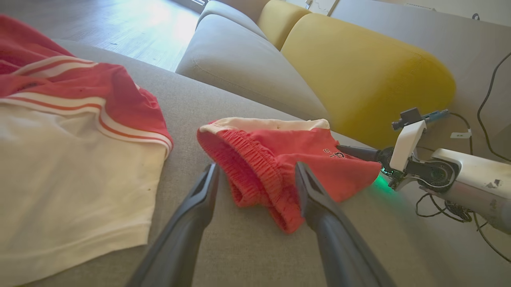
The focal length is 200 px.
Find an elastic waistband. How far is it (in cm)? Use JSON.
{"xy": [255, 168], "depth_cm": 15.8}
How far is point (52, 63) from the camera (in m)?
0.16
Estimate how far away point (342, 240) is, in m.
0.06
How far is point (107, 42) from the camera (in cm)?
111.1
